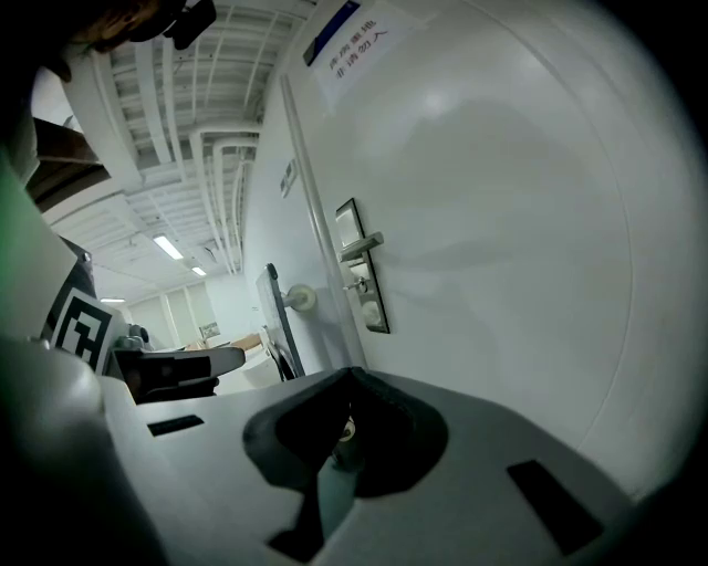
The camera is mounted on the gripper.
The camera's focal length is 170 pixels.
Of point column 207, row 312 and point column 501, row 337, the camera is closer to point column 501, row 337.
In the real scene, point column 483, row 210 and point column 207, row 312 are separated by 280in, point to point.
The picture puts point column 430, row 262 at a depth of 10in.
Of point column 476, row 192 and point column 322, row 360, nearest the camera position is point column 476, row 192.
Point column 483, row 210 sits 7in from the camera.
